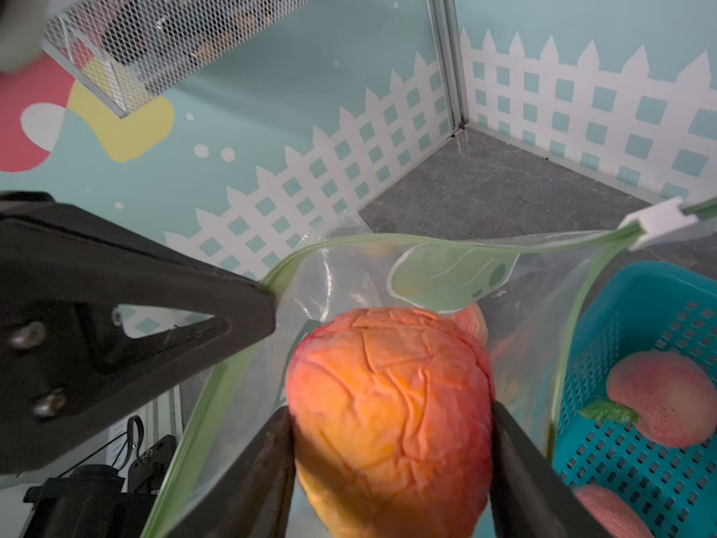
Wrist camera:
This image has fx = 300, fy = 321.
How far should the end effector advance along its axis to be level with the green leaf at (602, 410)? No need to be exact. 13 cm.
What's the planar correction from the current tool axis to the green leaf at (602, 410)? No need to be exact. 20 cm right / 16 cm down.
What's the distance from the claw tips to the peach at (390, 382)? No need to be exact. 3 cm.
